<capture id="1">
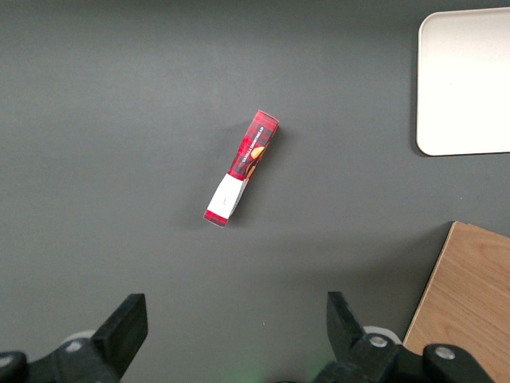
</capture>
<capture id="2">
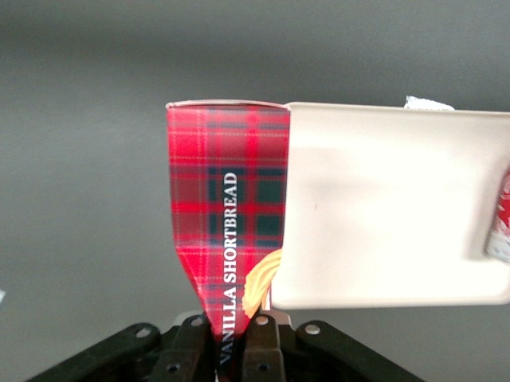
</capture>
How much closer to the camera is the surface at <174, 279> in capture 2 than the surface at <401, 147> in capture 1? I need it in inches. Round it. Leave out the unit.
8
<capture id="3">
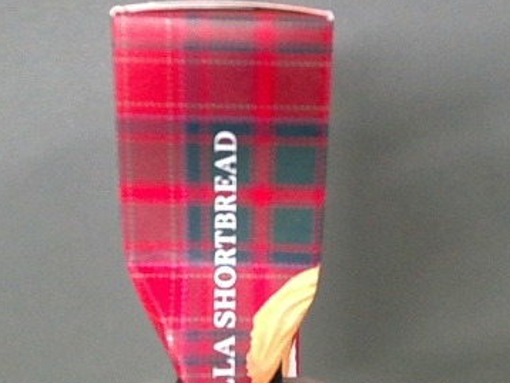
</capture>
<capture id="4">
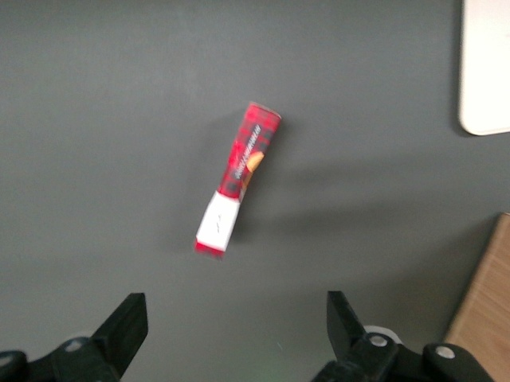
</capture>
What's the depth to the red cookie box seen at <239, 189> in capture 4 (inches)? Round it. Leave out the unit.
16
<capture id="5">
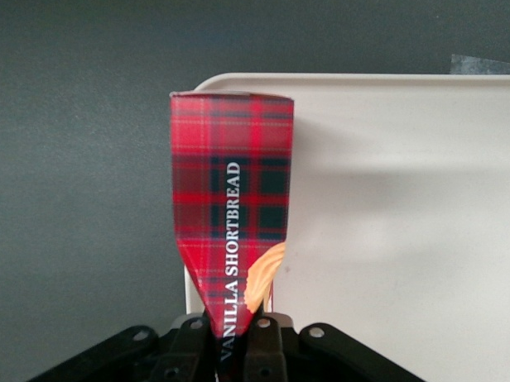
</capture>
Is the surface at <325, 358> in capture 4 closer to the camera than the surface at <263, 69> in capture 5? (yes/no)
no
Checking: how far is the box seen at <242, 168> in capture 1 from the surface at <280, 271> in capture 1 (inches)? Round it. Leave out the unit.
10
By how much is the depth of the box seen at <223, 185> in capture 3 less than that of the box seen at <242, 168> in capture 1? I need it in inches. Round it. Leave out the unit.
17
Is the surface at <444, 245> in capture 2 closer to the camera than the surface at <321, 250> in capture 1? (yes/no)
yes
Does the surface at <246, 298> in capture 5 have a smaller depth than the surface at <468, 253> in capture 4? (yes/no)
yes
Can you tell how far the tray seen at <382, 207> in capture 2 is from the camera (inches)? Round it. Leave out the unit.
16
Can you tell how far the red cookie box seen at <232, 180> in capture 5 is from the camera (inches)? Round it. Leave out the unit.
4
